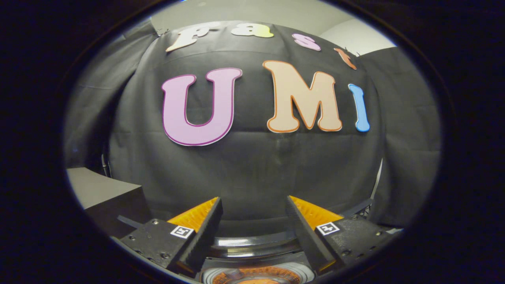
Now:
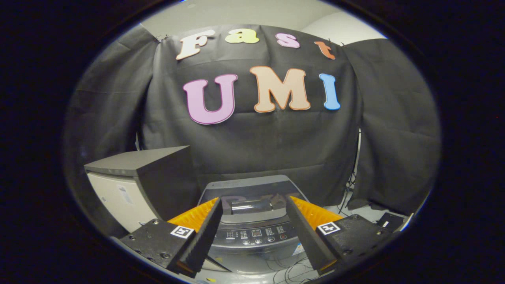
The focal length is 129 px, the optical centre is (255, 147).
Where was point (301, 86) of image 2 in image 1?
[332, 97]
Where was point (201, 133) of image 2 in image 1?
[178, 159]
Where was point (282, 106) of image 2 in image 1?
[309, 125]
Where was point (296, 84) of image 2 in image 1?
[325, 93]
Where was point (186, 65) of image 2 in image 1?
[175, 57]
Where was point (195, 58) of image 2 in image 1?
[187, 49]
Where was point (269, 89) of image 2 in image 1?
[291, 95]
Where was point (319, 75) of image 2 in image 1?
[348, 85]
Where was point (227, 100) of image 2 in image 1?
[221, 108]
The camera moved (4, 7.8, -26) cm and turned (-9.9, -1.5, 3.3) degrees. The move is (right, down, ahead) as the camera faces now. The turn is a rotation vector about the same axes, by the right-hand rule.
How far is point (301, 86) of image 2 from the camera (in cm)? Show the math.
In image 1: (332, 97)
Lens distortion: too large to triangulate
Depth by eye ≈ 62.2 cm
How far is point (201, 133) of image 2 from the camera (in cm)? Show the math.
In image 1: (178, 159)
Lens distortion: too large to triangulate
Depth by eye ≈ 63.9 cm
